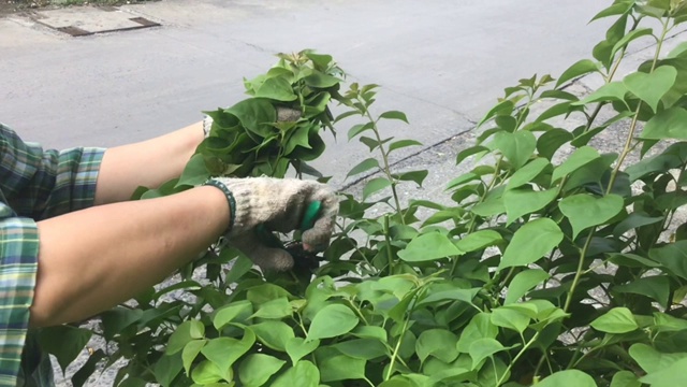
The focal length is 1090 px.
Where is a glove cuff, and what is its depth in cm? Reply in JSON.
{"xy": [228, 199], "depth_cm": 132.6}
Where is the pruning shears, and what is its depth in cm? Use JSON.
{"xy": [296, 241], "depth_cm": 145.5}
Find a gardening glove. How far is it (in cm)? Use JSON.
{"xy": [276, 215], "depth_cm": 137.5}
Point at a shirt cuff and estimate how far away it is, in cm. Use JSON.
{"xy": [86, 177], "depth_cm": 162.9}
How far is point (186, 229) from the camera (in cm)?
127.9
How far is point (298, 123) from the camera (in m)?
1.39
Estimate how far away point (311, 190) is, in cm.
140.2
